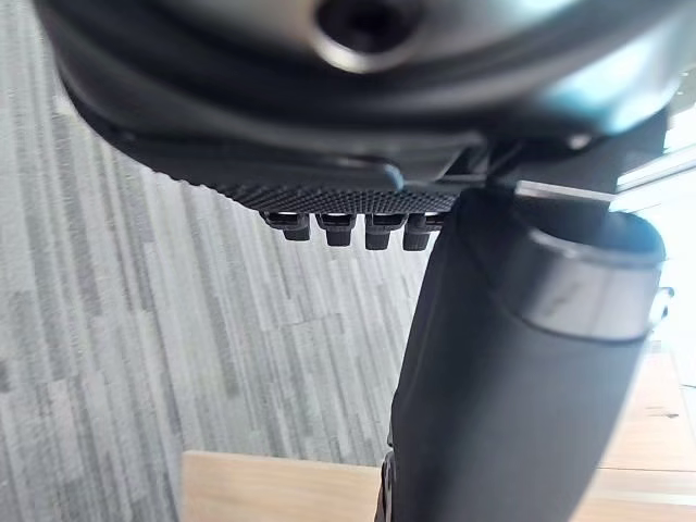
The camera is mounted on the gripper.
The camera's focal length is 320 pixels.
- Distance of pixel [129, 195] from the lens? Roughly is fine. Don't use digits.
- Six hundred fifty-two millimetres.
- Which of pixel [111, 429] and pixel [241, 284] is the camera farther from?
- Pixel [241, 284].
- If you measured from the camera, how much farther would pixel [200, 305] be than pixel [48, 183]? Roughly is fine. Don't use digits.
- One hundred sixty-four millimetres.
